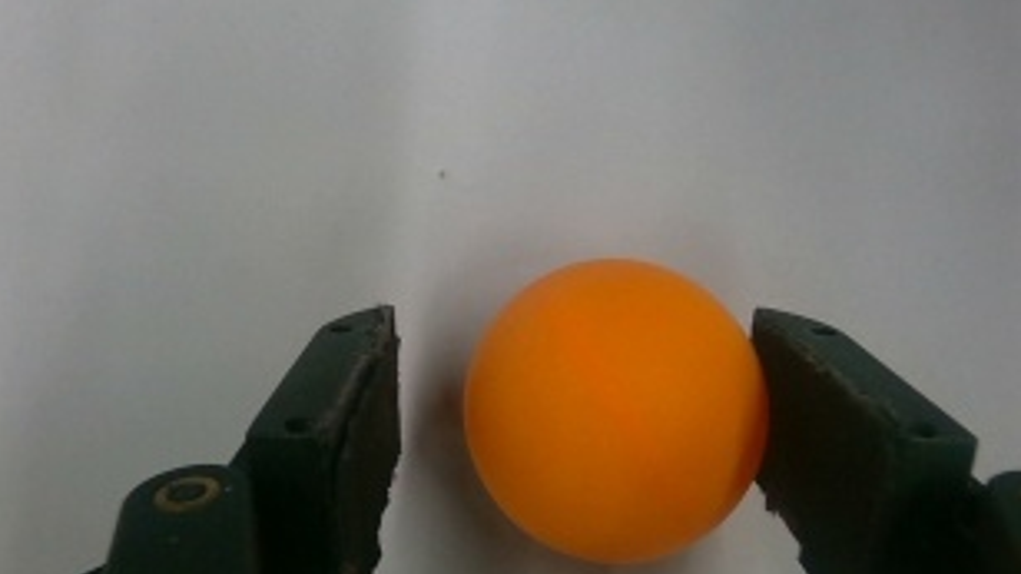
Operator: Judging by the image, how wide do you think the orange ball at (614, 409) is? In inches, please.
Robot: Approximately 1.3 inches.
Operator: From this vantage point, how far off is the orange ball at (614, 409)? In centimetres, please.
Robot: Looks like 8.7 centimetres.
